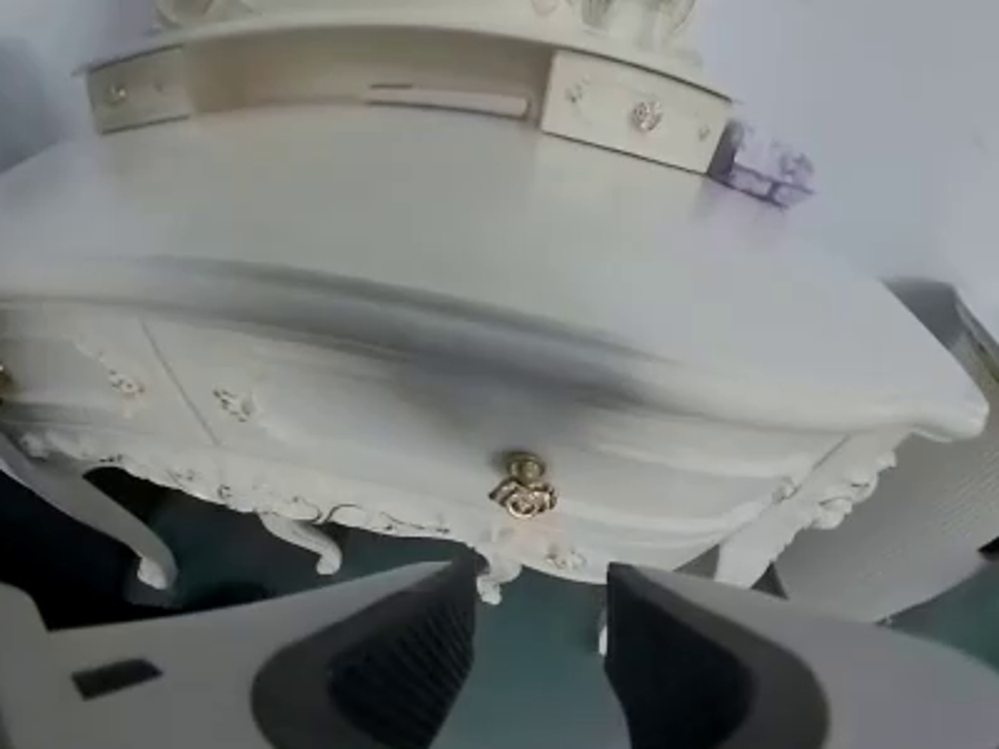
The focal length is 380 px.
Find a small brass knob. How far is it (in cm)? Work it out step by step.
Position in the image: (523, 490)
Endpoints: (515, 517), (541, 461)
Size in the image = sqrt((541 - 515)^2 + (517 - 461)^2) = 62 px
Actual size ≈ 3.0 cm
Depth = focal length * actual size / size in the image = 380 * 3.0 / 62 = 18.4 cm
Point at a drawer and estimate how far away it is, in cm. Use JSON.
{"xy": [608, 103], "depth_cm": 29.1}
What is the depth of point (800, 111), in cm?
37.2
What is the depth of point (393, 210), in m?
0.161
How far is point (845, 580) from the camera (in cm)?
63.7
